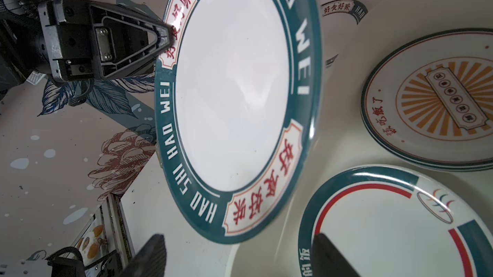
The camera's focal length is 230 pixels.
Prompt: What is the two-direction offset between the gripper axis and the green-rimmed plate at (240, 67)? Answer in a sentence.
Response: Go 0.1 cm right and 4.8 cm up.

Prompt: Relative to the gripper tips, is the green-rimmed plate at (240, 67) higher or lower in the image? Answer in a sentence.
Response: In the image, the green-rimmed plate at (240, 67) appears higher than the gripper tips.

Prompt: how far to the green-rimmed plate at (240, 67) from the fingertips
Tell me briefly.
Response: Looks like 9.0 cm.

